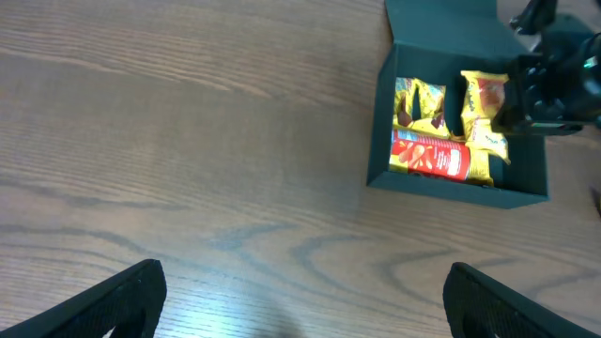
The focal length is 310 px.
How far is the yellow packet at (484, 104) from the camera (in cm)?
42.3
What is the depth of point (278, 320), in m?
0.367
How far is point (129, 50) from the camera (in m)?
0.466
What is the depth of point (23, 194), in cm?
39.4
